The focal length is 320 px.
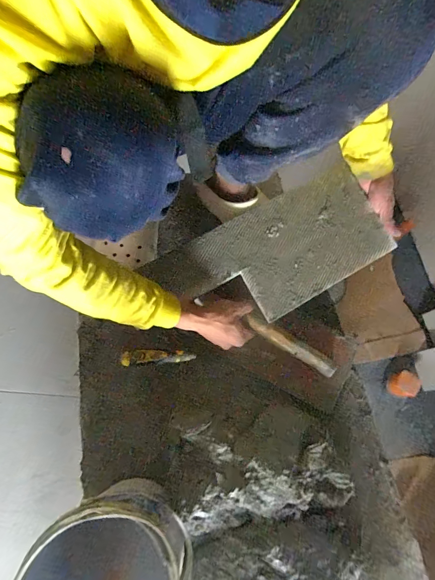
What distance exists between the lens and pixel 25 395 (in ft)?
2.049

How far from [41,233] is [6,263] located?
0.164ft

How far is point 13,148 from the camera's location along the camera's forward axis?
246mm

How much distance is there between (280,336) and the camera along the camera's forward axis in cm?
57.1

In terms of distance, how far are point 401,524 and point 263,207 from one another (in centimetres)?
57.8

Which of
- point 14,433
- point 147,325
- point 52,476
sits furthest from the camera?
point 52,476

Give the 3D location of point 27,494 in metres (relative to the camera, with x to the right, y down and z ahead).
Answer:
(-0.352, 0.378, 0.591)

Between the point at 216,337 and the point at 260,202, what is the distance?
9.96 inches

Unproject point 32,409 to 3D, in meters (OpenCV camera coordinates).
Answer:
(-0.370, 0.238, 0.638)

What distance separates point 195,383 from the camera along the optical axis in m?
0.568

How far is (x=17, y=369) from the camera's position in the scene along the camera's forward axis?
0.608m

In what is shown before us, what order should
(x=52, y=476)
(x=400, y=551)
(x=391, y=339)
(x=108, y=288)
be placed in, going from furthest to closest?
(x=391, y=339), (x=52, y=476), (x=400, y=551), (x=108, y=288)

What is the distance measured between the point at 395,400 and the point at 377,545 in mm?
1247

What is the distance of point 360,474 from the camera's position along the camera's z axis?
1.768ft

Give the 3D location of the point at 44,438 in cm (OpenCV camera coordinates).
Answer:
(-35.6, 30.5, 65.7)

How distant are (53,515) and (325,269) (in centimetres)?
71.8

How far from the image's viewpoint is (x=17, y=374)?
60.3 centimetres

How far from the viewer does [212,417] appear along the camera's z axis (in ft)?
1.703

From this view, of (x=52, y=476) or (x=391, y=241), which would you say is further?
(x=52, y=476)

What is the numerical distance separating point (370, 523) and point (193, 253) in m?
0.528

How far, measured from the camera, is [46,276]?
34.9 cm

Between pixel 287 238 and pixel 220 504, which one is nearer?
pixel 220 504

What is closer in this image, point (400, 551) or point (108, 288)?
point (108, 288)
